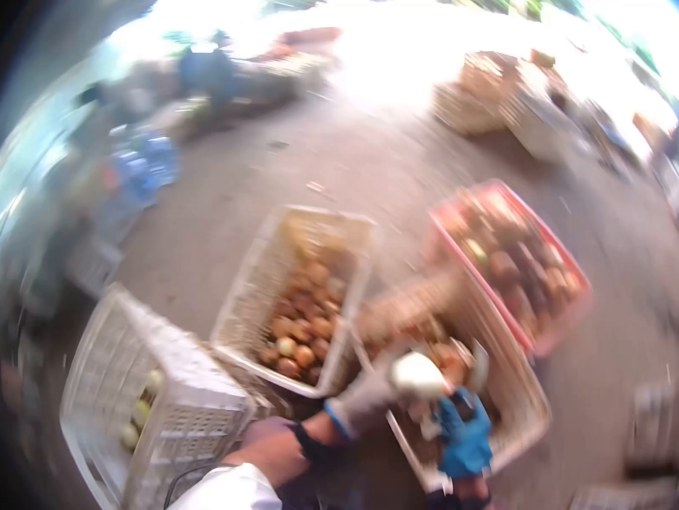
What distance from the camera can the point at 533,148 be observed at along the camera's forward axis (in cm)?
116.2

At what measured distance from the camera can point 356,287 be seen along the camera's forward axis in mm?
677

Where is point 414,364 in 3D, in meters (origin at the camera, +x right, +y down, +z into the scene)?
(0.103, 0.155, 0.335)

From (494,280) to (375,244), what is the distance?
36.0 centimetres

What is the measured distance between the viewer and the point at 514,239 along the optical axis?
2.071ft

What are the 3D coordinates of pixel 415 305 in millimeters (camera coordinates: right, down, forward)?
(222, 149, 737)

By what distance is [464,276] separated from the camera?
636mm

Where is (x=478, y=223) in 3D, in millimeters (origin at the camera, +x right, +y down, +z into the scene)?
(414, -100, 704)

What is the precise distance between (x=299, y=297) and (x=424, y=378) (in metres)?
0.621

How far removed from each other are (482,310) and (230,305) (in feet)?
2.257

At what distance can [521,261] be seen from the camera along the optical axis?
61.2 centimetres

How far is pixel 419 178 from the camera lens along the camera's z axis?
119.4 centimetres

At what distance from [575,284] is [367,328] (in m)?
0.696

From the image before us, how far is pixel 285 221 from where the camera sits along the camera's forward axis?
805 millimetres

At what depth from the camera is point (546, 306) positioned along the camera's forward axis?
1.918ft

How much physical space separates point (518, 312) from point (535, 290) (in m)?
0.087

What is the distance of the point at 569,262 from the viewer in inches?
23.14

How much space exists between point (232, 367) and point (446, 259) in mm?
689
